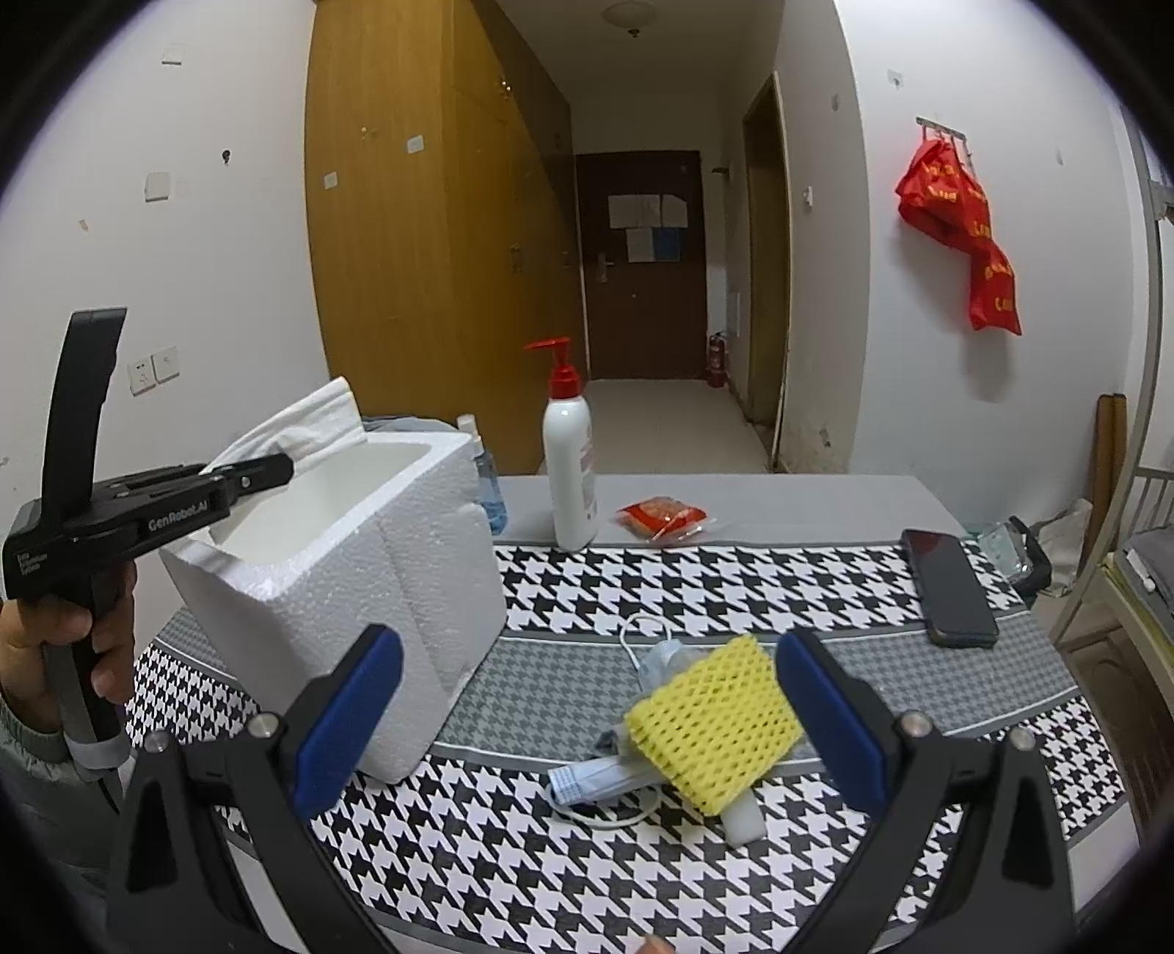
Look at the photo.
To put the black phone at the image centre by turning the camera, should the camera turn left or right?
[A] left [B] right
B
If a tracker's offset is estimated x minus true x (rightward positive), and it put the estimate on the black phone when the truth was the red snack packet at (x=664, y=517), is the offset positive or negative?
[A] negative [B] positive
B
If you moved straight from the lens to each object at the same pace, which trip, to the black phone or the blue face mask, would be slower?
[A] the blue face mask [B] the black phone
B
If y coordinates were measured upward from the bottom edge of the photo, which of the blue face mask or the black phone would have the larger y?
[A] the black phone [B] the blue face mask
A
